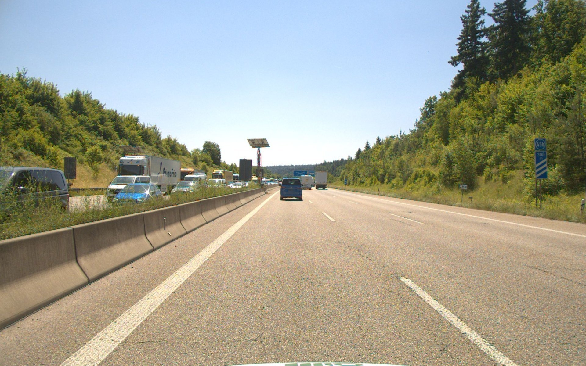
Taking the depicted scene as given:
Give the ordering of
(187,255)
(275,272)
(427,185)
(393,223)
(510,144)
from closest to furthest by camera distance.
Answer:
(275,272), (187,255), (393,223), (510,144), (427,185)

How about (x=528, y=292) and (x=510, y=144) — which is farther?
(x=510, y=144)

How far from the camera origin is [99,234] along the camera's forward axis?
806 centimetres

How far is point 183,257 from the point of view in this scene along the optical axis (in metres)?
9.79

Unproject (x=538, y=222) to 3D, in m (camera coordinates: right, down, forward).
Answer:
(9.48, 1.60, 19.39)

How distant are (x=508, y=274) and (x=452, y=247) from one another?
11.2 feet

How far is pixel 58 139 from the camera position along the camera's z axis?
69464mm

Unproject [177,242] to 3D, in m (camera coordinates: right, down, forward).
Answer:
(-2.93, 1.46, 12.05)

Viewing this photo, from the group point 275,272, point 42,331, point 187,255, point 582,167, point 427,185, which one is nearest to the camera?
point 42,331

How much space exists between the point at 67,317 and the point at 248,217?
14.8m

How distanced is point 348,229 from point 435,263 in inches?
261

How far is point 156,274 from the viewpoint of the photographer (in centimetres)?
786

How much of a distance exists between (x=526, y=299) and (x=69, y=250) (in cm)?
627

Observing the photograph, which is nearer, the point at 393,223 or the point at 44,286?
the point at 44,286

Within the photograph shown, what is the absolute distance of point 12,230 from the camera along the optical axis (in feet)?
20.8

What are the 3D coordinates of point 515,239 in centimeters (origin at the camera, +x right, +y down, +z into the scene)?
(594, 154, 1341)

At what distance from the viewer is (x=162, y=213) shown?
12.2m

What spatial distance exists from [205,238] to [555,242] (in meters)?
9.20

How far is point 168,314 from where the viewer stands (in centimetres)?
555

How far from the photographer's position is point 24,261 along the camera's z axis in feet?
19.0

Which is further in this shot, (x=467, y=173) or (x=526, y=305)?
(x=467, y=173)

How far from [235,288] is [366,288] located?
1841 millimetres

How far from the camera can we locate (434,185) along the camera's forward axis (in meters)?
57.3
